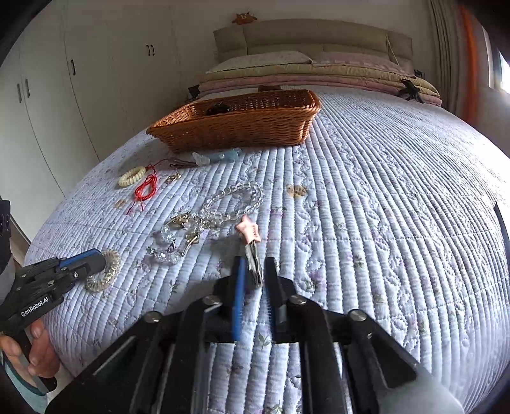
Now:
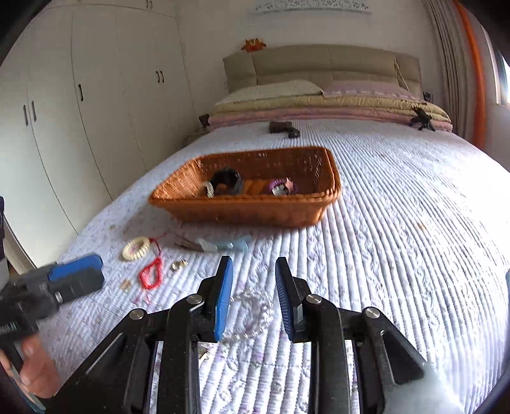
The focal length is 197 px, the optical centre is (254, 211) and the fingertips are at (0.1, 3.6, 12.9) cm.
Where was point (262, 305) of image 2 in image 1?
[252, 193]
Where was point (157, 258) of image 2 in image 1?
[152, 177]
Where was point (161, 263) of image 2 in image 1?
[156, 181]
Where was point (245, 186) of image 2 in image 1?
[235, 111]
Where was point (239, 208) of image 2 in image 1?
[230, 124]
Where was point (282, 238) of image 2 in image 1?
[269, 151]
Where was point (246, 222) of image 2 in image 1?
[237, 143]
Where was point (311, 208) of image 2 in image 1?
[294, 121]
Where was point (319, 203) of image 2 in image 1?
[301, 114]
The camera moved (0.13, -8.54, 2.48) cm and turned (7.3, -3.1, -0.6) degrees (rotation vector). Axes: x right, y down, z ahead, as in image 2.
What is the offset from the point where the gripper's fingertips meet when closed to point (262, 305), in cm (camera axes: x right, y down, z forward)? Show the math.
In image 1: (252, 193)
Lens distortion: too large to triangulate
Depth ≈ 17.9 cm
Right of the camera ≈ 0.8 cm
Down from the camera ≈ 9.2 cm
From the fingertips = (right, down, depth) - fingertips = (0.8, 9.2, 17.9) - (0.1, 3.6, 12.9) = (0.7, 5.6, 5.0) cm
Is that point where the fingertips would close? no
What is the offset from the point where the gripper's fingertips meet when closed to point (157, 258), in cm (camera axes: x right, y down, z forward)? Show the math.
In image 1: (152, 177)
Lens distortion: too large to triangulate
Depth ≈ 24.7 cm
Right of the camera ≈ -13.6 cm
Down from the camera ≈ 6.6 cm
From the fingertips = (right, down, depth) - fingertips = (-13.6, 6.6, 24.7) - (0.1, 3.6, 12.9) = (-13.7, 3.0, 11.8) cm
Is that point where the fingertips would close? no
